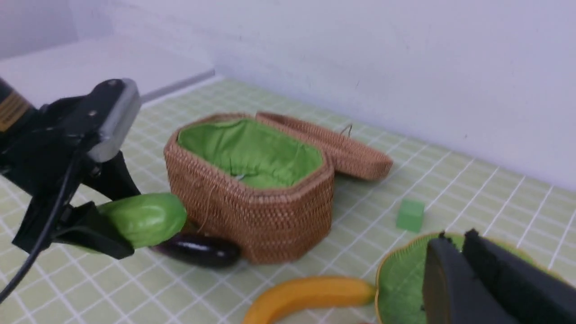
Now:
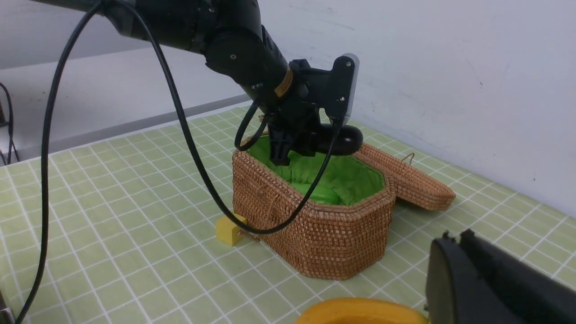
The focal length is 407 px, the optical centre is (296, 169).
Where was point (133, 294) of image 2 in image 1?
[74, 312]
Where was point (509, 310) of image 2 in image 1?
on the gripper
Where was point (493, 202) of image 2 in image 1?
[430, 163]
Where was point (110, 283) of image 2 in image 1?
[47, 303]
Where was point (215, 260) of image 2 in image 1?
[159, 262]
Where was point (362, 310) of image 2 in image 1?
[313, 288]
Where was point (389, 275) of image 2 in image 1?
[336, 249]
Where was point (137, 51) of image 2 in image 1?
[53, 50]
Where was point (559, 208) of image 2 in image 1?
[491, 160]
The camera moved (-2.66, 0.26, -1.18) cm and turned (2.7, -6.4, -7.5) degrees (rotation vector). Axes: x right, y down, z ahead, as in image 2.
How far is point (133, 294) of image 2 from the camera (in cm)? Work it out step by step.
Same point in image 1: (74, 312)
Lens distortion: small
With the camera's turn undone = (74, 312) rotated by (-2.7, 6.4, 7.5) degrees = (110, 299)
Parallax in x = 110 − 133 = -23 px
Pixels from centre = 110 − 296 = -186 px
Depth = (focal length × move right − pixels from centre × move ahead) ÷ parallax = (407 × (-2.66) − (-186) × (-1.18)) ÷ (-23) = (-1082.62 − 219.48) ÷ (-23) = -1302.1 ÷ (-23) = 56.6 cm
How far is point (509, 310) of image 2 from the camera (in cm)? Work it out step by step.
Same point in image 1: it moves with the camera, so can't triangulate
Depth ≈ 8.1 cm
